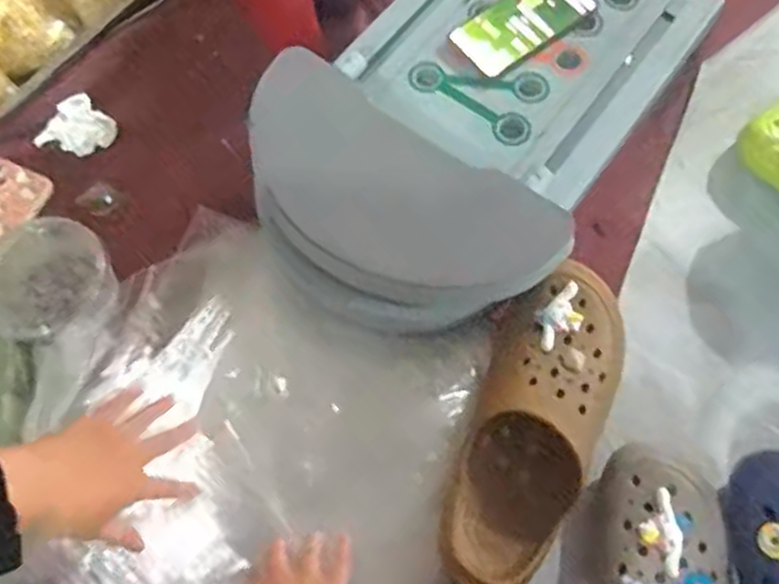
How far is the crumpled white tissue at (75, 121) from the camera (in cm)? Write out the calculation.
Edges: (86, 93), (37, 147)
True size ≈ 8.0 cm
Apparent size = √((86 − 37)² + (147 − 93)²) = 73 px
Focal length ≈ 720 px
Distance = focal length × true size / apparent size = 720 × 8.0 / 73 = 78.9 cm
